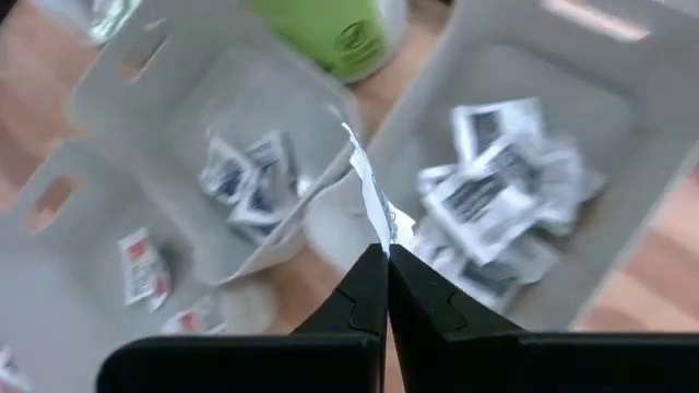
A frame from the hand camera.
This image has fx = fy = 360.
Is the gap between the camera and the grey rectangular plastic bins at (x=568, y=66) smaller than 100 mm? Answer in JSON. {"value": false}
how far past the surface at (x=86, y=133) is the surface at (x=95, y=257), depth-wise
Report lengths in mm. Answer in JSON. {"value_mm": 67}
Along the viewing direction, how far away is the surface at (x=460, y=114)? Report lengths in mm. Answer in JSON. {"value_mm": 236}
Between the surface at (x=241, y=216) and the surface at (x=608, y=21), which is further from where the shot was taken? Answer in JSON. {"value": "surface at (x=241, y=216)"}
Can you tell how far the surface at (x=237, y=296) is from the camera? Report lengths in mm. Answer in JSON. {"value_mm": 276}
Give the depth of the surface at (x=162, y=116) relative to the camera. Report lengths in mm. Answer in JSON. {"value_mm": 314}
